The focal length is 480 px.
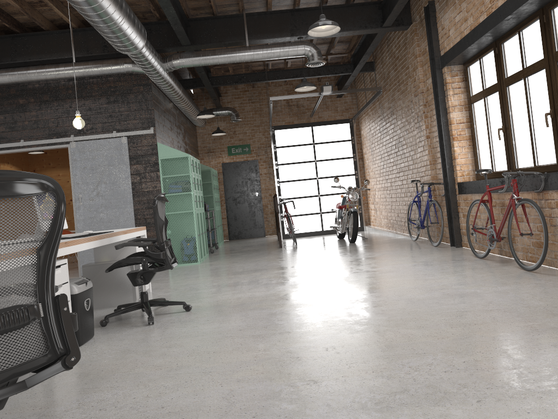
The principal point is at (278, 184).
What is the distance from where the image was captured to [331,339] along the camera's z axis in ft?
10.1

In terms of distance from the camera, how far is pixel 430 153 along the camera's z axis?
303 inches

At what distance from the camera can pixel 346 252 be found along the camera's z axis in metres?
7.62

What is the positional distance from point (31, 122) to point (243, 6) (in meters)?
4.01

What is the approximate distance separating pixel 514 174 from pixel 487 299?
5.31ft

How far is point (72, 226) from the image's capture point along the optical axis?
42.6 feet

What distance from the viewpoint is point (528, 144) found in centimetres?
537

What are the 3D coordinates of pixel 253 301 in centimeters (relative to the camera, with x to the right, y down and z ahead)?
(-24, 109, 451)

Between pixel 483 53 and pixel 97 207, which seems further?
pixel 97 207

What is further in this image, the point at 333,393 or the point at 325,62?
the point at 325,62

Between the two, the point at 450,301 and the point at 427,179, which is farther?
the point at 427,179

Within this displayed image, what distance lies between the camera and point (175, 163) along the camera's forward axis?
27.7 feet

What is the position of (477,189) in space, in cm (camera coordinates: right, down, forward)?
(252, 6, 614)

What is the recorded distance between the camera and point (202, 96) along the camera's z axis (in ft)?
43.3

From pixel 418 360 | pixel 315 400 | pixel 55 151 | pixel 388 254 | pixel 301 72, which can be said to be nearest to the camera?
pixel 315 400

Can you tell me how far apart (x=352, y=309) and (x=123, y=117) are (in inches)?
226

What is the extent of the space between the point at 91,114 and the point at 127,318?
479 centimetres

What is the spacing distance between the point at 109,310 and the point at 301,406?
3.23 m

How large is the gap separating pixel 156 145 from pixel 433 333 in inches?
242

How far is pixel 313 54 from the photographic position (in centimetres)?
757

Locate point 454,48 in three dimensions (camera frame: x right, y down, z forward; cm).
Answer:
(233, -180, 639)

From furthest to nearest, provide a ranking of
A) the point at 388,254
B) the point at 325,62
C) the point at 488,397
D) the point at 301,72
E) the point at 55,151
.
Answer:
1. the point at 55,151
2. the point at 301,72
3. the point at 325,62
4. the point at 388,254
5. the point at 488,397

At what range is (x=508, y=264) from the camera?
5.07 meters
